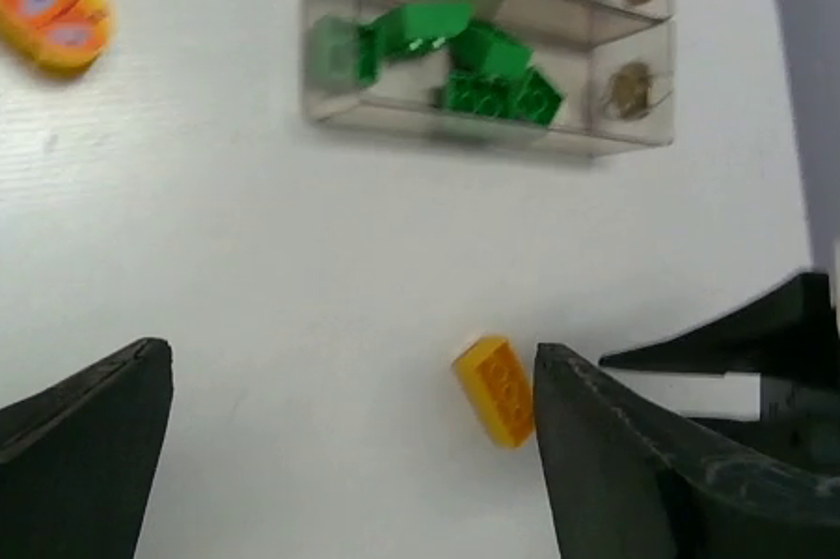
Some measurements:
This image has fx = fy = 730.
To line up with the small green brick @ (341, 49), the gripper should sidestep left.
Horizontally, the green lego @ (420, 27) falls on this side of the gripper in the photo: right
